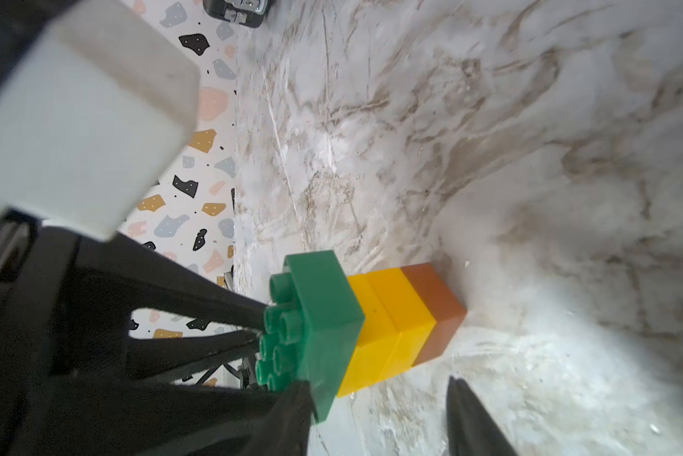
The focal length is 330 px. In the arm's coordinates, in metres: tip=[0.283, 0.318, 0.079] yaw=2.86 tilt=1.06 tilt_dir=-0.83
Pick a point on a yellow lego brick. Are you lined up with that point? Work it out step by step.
Yellow lego brick: at (410, 316)
Going straight down, the gripper lands at: (516, 349)
Error right in the picture ≈ -0.028 m
Error up in the picture ≈ 0.011 m
Picture right, in the arm's axes = (cos(yaw), sin(yaw)) = (cos(2.86), sin(2.86)) = (-0.961, 0.278)
Picture up, in the arm's axes = (-sin(yaw), cos(yaw)) = (-0.278, -0.961)
Move = error right × picture right + error up × picture up = -0.028 × (-0.961, 0.278) + 0.011 × (-0.278, -0.961) = (0.024, -0.018) m
Goal = tip + move = (0.283, 0.318) + (0.024, -0.018) = (0.307, 0.300) m
Distance to move = √(0.024² + (-0.018)²) = 0.030 m
Lined up (within 0.02 m)? 0.030 ≥ 0.02, so no
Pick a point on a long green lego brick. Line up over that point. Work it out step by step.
Long green lego brick: at (316, 314)
Going straight down, the gripper lands at: (516, 349)
Error right in the picture ≈ -0.017 m
Error up in the picture ≈ 0.020 m
Picture right, in the arm's axes = (cos(yaw), sin(yaw)) = (cos(2.86), sin(2.86)) = (-0.961, 0.278)
Picture up, in the arm's axes = (-sin(yaw), cos(yaw)) = (-0.278, -0.961)
Move = error right × picture right + error up × picture up = -0.017 × (-0.961, 0.278) + 0.020 × (-0.278, -0.961) = (0.011, -0.024) m
Goal = tip + move = (0.283, 0.318) + (0.011, -0.024) = (0.294, 0.294) m
Distance to move = √(0.011² + (-0.024)²) = 0.026 m
Already lined up (within 0.02 m)? 0.026 ≥ 0.02, so no
